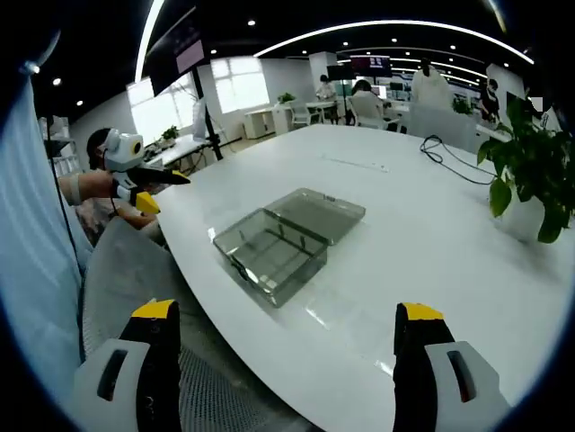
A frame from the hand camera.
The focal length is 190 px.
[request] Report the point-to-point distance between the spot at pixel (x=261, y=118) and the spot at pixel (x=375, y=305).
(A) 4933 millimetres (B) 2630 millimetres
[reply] A
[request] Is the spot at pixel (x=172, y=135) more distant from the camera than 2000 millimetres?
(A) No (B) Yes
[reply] B
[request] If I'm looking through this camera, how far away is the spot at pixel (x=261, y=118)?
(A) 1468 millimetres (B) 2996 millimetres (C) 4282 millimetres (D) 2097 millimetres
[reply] C
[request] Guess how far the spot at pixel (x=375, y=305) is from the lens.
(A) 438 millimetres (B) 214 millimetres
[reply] B
